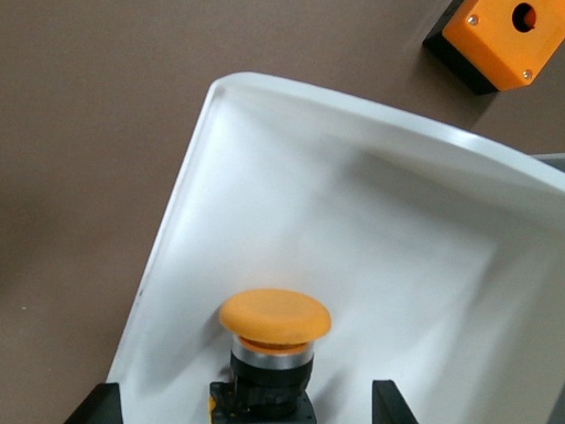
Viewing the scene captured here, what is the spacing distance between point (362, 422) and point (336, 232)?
88 millimetres

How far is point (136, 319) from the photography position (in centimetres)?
15.4

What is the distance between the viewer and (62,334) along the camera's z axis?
0.358 m

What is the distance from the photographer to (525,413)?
5.69 inches

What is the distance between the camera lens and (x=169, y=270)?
153 mm

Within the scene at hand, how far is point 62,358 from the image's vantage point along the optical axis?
36.0cm

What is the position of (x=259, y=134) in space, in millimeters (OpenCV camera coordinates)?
(-8, -27, 153)

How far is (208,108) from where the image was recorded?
0.146 metres

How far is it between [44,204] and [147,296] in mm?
244

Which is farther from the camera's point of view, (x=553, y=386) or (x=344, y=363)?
(x=344, y=363)

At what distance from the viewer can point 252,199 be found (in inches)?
6.28

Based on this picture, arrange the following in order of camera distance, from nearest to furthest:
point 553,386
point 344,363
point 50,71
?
point 553,386 < point 344,363 < point 50,71

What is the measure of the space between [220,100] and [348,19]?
275 millimetres

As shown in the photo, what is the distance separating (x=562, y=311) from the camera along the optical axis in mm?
145

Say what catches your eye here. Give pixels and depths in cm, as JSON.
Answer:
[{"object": "button", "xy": [272, 380], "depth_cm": 14.6}]

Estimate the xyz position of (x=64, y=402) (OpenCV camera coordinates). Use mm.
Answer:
(-194, 169, 365)

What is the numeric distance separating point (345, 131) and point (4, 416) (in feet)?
1.304

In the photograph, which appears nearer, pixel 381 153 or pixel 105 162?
pixel 381 153
